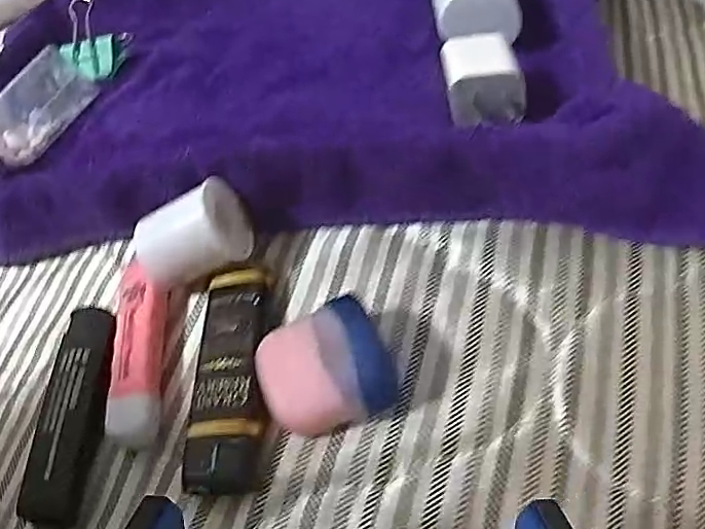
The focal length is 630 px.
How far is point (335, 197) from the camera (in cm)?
20.6
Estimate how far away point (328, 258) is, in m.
0.214
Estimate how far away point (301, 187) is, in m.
0.205
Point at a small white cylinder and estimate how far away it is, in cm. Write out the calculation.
Pixel: (202, 234)
Edge pixels: (145, 269), (244, 209)
Apparent span = √((244 − 145)² + (269 − 209)²) = 116 px
Physical span ≈ 3.9 cm
Distance from the camera = focal length × physical span / apparent span = 630 × 3.9 / 116 = 21.2 cm
